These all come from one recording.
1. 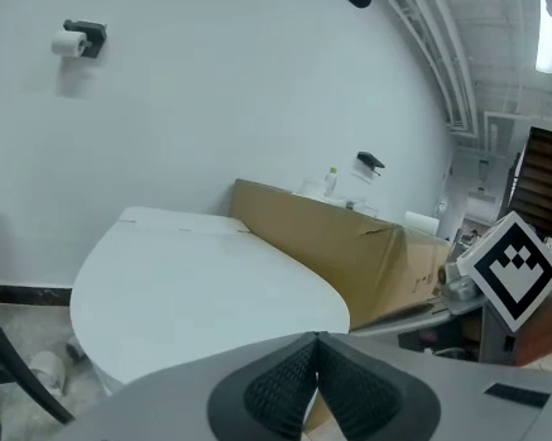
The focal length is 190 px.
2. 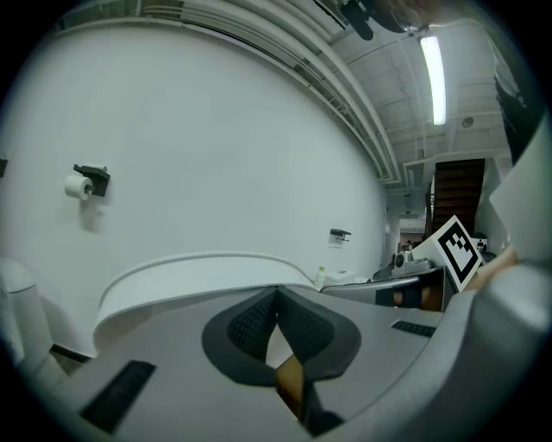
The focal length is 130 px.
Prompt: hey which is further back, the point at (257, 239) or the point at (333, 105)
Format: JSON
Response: {"value": "point at (333, 105)"}

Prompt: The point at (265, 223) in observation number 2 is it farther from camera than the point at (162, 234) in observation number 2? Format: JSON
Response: {"value": true}

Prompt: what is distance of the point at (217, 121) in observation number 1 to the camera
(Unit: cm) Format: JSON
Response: {"value_cm": 80.9}

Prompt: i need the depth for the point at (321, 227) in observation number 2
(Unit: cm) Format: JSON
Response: {"value_cm": 109.4}

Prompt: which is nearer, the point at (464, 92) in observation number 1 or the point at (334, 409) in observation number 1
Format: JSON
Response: {"value": "point at (334, 409) in observation number 1"}

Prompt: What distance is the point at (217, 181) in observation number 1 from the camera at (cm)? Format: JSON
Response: {"value_cm": 88.8}

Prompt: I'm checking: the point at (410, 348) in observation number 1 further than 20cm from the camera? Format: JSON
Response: {"value": false}

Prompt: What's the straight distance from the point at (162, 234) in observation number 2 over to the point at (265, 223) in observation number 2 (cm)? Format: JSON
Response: {"value_cm": 53.1}

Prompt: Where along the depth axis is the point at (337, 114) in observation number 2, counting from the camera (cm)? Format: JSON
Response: {"value_cm": 120.4}

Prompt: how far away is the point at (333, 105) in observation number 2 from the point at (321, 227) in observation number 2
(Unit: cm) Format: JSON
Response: {"value_cm": 153.3}

